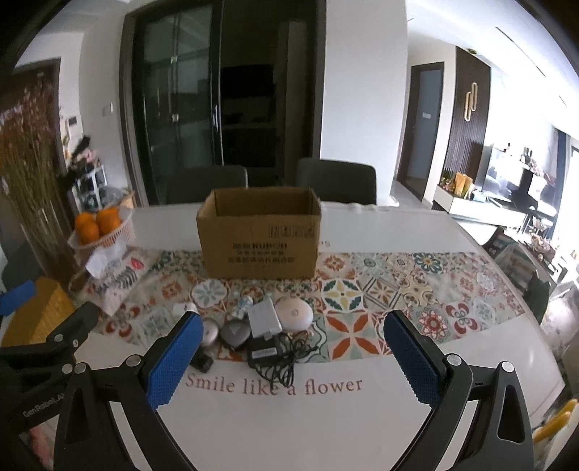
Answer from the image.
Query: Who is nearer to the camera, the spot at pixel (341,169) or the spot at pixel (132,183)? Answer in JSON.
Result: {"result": "spot at pixel (341,169)"}
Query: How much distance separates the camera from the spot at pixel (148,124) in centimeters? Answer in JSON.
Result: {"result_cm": 131.7}
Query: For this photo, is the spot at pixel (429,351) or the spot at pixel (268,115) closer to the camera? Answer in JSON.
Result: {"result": "spot at pixel (429,351)"}
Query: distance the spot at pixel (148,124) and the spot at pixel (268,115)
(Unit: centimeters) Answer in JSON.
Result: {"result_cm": 99.9}
